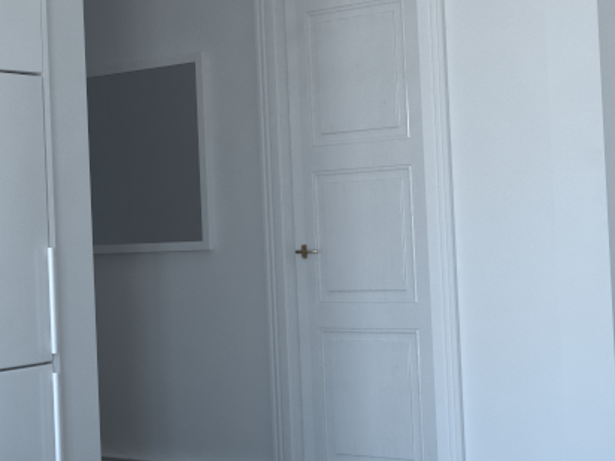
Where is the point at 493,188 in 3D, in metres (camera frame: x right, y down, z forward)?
(0.77, -0.17, 5.39)

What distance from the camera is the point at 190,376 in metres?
6.51

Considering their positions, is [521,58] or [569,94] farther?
[521,58]

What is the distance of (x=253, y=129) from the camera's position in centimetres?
620

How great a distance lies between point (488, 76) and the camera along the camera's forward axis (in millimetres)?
5384

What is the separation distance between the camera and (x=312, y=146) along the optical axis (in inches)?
238

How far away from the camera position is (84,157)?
190 inches

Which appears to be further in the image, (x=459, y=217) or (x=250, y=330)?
(x=250, y=330)

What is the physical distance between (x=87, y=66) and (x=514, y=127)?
8.48ft

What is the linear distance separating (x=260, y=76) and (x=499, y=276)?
1.55m

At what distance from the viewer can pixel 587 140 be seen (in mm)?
4888

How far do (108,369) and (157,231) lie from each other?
31.9 inches

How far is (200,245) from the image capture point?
21.0 feet

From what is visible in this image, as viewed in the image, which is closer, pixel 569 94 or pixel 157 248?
pixel 569 94

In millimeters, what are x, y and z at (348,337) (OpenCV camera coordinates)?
(189, 484, 5961)

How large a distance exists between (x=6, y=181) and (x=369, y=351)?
80.6 inches

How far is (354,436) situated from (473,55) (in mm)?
1799

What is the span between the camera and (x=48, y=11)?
4.72m

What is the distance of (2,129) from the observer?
14.5 feet

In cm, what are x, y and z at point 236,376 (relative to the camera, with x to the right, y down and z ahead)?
(-33, 69, 631)

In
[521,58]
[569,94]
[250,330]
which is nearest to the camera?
[569,94]

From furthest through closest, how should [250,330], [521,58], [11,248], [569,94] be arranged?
[250,330] → [521,58] → [569,94] → [11,248]

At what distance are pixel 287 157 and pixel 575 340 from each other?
1773 mm
